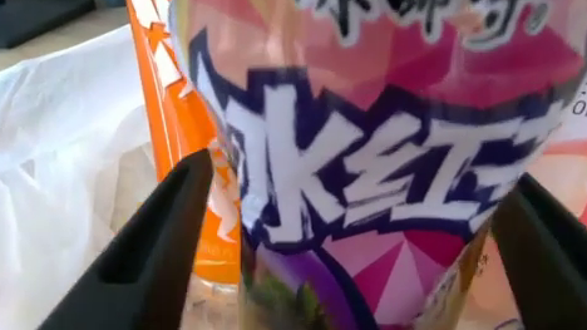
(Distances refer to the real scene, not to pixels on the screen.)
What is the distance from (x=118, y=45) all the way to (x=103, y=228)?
0.270 ft

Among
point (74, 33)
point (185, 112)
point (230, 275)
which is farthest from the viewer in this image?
point (74, 33)

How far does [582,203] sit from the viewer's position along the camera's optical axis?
0.12 metres

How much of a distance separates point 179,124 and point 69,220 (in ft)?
0.28

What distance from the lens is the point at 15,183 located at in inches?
6.30

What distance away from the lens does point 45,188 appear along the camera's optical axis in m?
0.17

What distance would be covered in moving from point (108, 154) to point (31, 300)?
65 millimetres

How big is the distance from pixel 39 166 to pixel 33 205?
16 mm

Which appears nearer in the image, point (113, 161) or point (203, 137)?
point (203, 137)

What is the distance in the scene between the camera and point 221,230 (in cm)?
13.8

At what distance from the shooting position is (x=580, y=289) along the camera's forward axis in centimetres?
7.4

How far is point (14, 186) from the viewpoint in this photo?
160 mm

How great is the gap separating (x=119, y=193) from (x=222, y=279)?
6.8cm

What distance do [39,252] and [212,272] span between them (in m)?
0.07

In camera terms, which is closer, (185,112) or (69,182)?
(185,112)

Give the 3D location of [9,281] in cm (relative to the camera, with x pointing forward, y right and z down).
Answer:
(14.2, -9.6, 4.0)

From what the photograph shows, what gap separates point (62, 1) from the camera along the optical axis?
0.51 metres

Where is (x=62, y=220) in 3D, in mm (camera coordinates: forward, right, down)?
(169, -93, 22)

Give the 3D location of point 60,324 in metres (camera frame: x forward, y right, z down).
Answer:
(0.068, -0.038, 0.026)

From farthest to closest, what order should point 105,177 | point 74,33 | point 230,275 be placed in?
point 74,33, point 105,177, point 230,275

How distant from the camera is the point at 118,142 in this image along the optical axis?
0.615ft

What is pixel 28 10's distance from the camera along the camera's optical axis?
47.9cm
